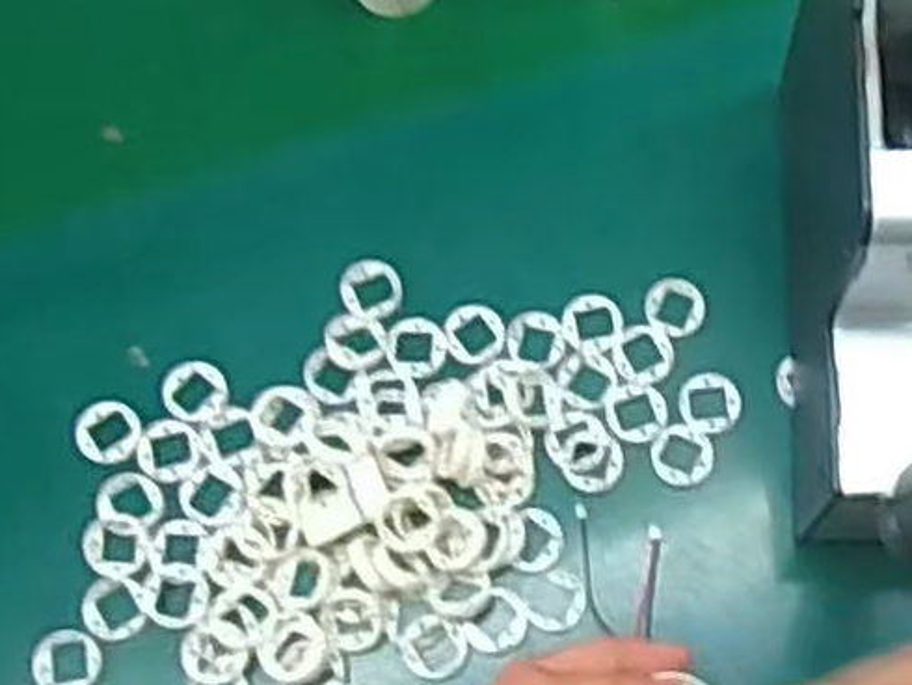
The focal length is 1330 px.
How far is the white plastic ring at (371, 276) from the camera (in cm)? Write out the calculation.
Edges: (338, 288), (403, 288)
Physical size ≈ 2.4 cm
Size in pixels = 403 - 338 = 65 px
Depth = focal length * physical size / size in pixels = 1330 * 2.4 / 65 = 49.1 cm
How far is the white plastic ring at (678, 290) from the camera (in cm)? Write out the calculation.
Edges: (643, 307), (706, 307)
Physical size ≈ 2.3 cm
Size in pixels = 706 - 643 = 63 px
Depth = focal length * physical size / size in pixels = 1330 * 2.3 / 63 = 48.6 cm
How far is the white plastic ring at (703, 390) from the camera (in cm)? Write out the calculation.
Edges: (678, 403), (742, 403)
Physical size ≈ 2.3 cm
Size in pixels = 742 - 678 = 64 px
Depth = focal length * physical size / size in pixels = 1330 * 2.3 / 64 = 47.8 cm
